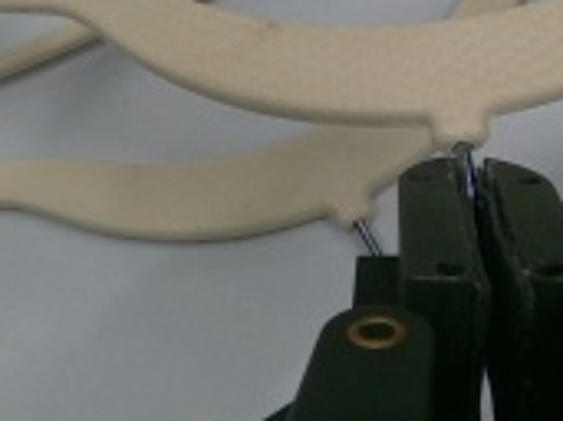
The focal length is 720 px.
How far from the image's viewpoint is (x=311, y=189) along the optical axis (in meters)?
0.153

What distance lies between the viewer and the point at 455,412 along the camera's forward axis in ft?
0.251

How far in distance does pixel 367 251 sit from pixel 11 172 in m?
0.078

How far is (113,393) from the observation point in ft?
0.489

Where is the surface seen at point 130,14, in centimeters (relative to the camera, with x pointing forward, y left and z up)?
(11.0, 2.2, 2.9)

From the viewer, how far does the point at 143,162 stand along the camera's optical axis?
16.6 cm

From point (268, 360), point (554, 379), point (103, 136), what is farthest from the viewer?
point (103, 136)

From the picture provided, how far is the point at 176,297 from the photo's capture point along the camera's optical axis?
0.505 feet

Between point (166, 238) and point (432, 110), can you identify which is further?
point (166, 238)

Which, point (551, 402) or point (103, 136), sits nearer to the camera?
point (551, 402)

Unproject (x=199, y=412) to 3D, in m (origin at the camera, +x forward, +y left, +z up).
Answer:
(0.145, 0.015, -0.039)

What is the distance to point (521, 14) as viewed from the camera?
3.48 inches

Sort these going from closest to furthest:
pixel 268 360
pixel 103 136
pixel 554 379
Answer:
pixel 554 379 < pixel 268 360 < pixel 103 136

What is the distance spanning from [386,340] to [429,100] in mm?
33

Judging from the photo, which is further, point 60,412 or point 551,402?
point 60,412

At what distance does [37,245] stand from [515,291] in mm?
116

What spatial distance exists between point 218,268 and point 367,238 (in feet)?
0.104

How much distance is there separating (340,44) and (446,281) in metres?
0.036

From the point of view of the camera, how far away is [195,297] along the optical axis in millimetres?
153

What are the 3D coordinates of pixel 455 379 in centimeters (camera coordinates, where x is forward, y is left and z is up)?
(7.7, -1.9, -1.8)

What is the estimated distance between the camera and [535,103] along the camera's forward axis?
0.088 meters

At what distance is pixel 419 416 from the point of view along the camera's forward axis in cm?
6.0

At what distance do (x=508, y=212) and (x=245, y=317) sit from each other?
0.077 meters
